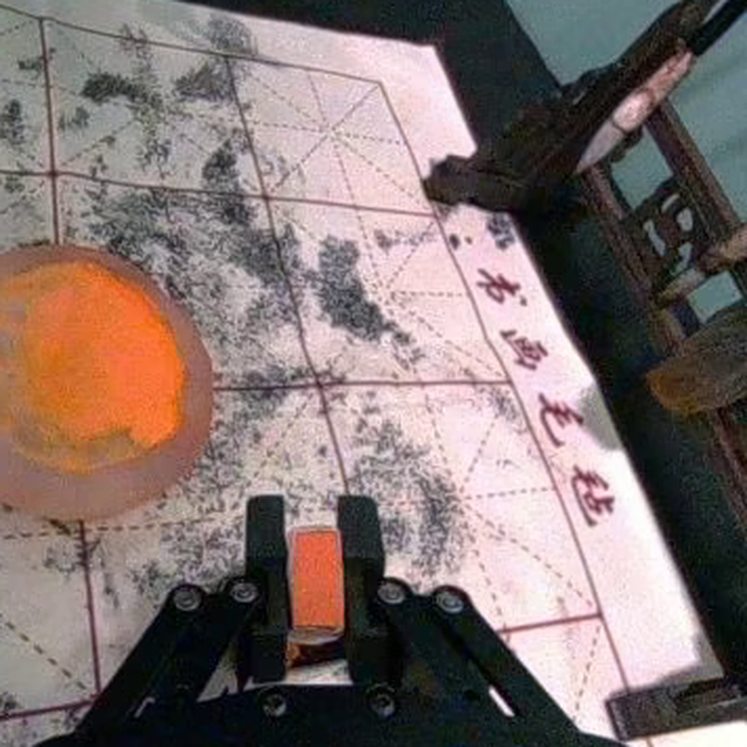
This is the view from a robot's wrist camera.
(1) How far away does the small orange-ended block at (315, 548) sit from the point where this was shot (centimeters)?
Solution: 15.3 cm.
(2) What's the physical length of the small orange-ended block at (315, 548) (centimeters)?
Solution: 2.0 cm.
